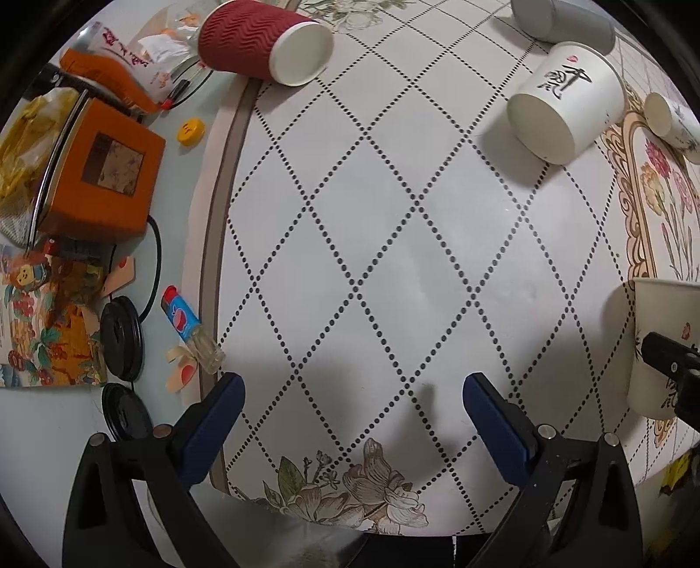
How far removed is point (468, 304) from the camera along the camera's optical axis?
13.6 cm

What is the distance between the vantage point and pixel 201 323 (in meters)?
0.18

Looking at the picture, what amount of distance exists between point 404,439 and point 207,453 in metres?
0.11

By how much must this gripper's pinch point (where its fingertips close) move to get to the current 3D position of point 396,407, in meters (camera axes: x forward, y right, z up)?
(0.012, 0.025, -0.028)

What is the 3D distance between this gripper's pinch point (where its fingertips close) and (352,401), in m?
0.03

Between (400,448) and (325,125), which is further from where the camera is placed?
(325,125)

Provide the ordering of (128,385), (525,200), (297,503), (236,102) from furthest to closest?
(128,385) → (236,102) → (297,503) → (525,200)

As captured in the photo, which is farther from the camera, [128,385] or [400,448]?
[128,385]

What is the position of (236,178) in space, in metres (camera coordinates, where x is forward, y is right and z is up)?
(0.179, -0.089, 0.091)

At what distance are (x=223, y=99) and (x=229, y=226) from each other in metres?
0.15

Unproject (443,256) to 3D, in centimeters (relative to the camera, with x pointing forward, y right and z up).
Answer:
(14.1, 5.0, 2.2)

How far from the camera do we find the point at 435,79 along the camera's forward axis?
0.14 m

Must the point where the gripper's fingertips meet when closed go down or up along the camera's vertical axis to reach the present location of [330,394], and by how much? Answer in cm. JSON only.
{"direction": "down", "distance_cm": 2.3}

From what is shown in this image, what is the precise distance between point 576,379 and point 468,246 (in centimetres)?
11.0

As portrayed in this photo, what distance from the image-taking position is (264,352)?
0.540 ft

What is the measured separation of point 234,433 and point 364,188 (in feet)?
0.63

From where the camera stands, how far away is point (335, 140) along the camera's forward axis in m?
0.16

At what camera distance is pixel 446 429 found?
5.30 inches

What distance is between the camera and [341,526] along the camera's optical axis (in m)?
0.15

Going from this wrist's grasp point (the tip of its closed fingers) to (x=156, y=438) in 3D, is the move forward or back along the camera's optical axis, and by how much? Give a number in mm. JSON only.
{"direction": "back", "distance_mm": 74}

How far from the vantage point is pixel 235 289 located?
0.17 meters

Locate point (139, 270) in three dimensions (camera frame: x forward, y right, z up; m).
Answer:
(0.211, -0.217, 0.027)

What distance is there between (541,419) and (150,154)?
1.338ft

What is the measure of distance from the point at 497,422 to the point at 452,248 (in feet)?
0.31

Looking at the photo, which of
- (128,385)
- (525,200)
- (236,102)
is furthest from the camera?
(128,385)

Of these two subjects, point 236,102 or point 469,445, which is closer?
point 469,445

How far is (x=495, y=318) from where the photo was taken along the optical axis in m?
0.13
